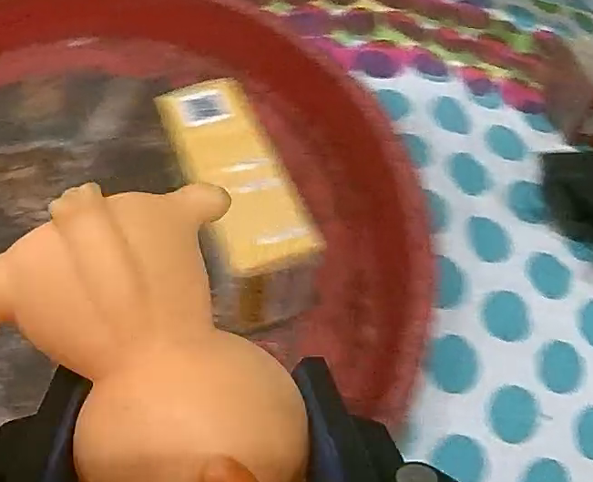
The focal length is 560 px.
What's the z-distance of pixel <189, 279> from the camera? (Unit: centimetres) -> 10.0 centimetres.
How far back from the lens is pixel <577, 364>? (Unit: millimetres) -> 224 millimetres.
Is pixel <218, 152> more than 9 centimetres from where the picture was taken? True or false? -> True.
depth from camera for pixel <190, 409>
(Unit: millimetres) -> 85 millimetres.
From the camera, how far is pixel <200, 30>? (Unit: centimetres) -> 28.2 centimetres.
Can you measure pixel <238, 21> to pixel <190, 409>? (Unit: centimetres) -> 23.0 centimetres.
